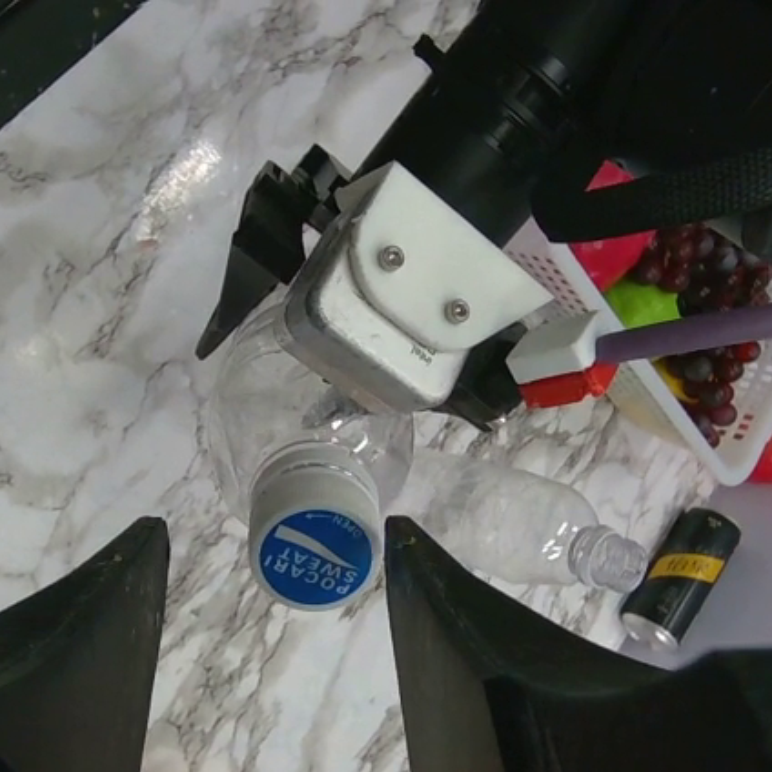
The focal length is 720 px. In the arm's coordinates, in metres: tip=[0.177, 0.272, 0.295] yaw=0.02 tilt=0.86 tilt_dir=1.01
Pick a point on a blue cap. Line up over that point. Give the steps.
Blue cap: at (314, 548)
Where the gripper would land: (268, 532)
Gap right in the picture ≈ 0.009 m
Gap up in the picture ≈ -0.004 m
Picture right, in the arm's axes = (cos(yaw), sin(yaw)) = (cos(0.02), sin(0.02)) = (1.000, 0.020)
Picture up, in the arm's axes = (-sin(yaw), cos(yaw)) = (-0.020, 1.000)
Move = gap right × picture right + gap up × picture up = 0.009 × (1.000, 0.020) + (-0.004) × (-0.020, 1.000) = (0.009, -0.004) m
New position = tip + move = (0.177, 0.272) + (0.009, -0.004) = (0.186, 0.268) m
Length of the move = √(0.009² + (-0.004)²) = 0.010 m
Already lined up (within 0.02 m)? 0.010 < 0.02, so yes
